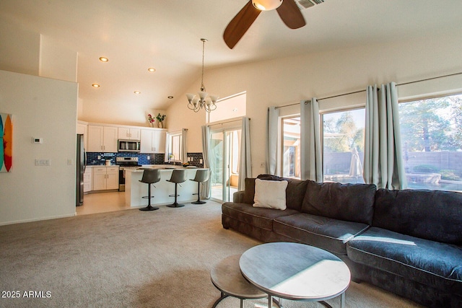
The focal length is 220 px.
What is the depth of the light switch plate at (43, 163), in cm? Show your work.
Edges: (34, 162), (50, 162)
True size ≈ 31.1 cm
Apparent size = 50 - 34 = 16 px
Depth = focal length * true size / apparent size = 220 * 31.1 / 16 = 427.6 cm
